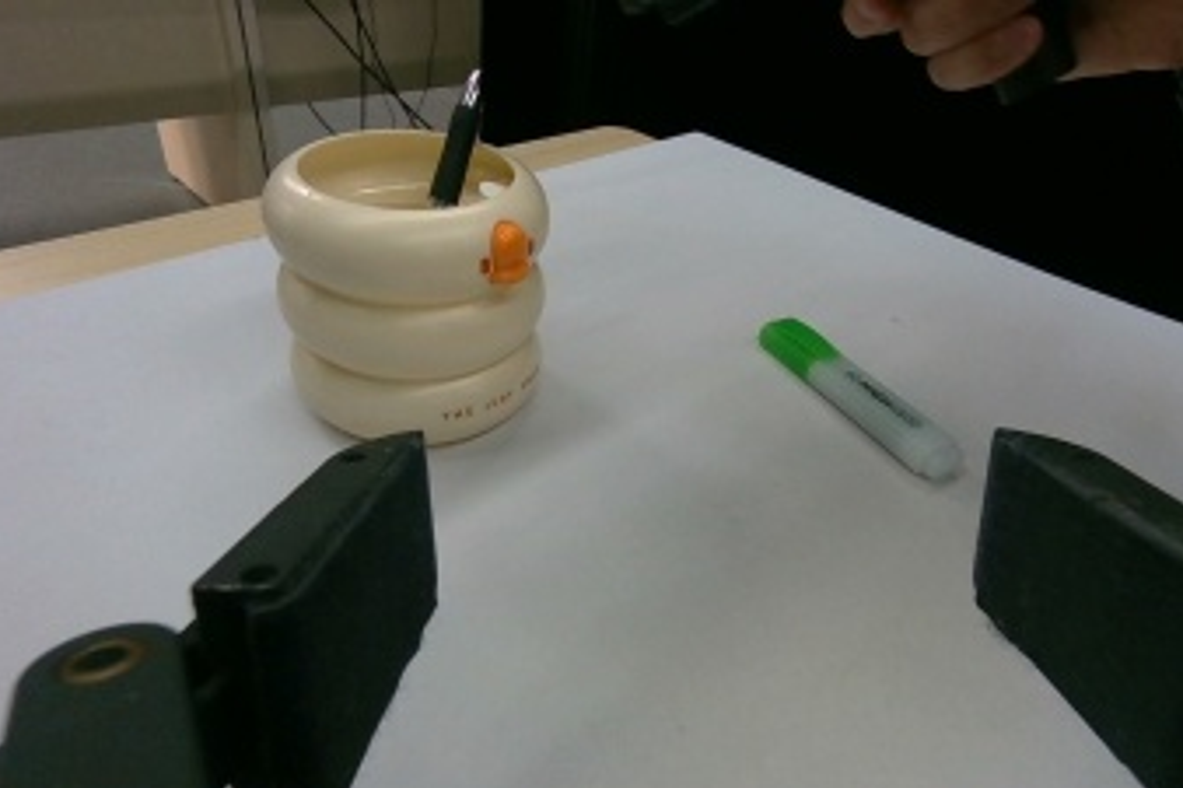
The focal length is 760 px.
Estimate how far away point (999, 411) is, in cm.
38.4
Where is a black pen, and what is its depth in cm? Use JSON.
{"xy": [449, 180], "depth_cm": 28.8}
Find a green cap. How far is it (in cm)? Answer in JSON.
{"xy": [792, 341], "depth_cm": 38.6}
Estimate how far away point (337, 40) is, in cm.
157.5
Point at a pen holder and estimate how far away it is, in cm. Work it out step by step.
Position in the image: (407, 278)
Edges: (278, 287), (540, 287)
Apparent size = 540 - 278 = 262 px
Real size ~ 9.6 cm
Distance = focal length * real size / apparent size = 760 * 9.6 / 262 = 27.8 cm
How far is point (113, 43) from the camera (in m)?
1.347
